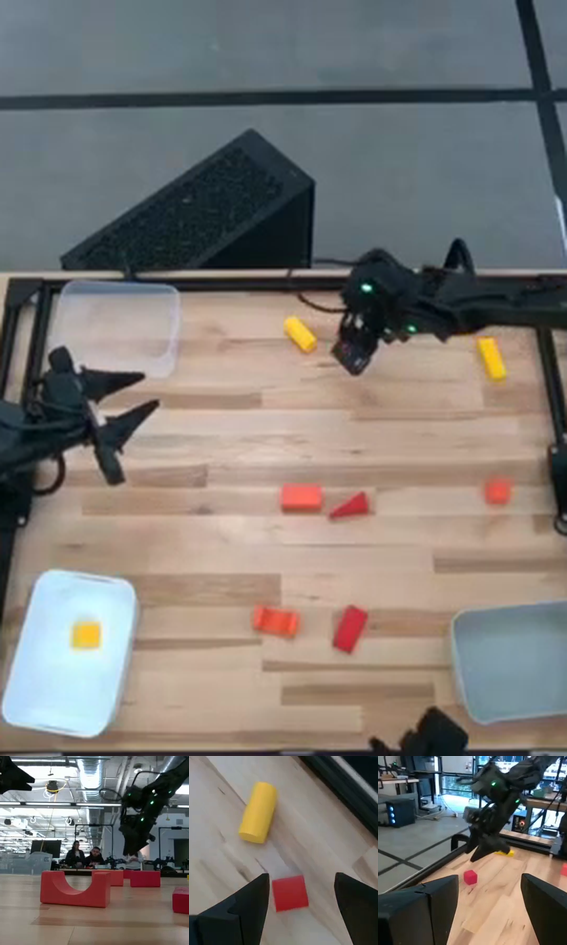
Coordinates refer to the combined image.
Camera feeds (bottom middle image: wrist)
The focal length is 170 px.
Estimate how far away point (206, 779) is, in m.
0.20
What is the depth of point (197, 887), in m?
0.17
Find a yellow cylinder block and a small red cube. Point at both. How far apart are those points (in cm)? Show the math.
Yellow cylinder block: at (258, 811), depth ~ 16.4 cm
Small red cube: at (290, 893), depth ~ 15.2 cm
Offset in the image plane ~ 8.2 cm
Depth offset = 16.4 - 15.2 = 1.2 cm
Total distance = sqrt(offset in the image plane**2 + depth offset**2) = sqrt(8.2**2 + 1.2**2) = 8.3 cm
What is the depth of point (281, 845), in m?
0.19
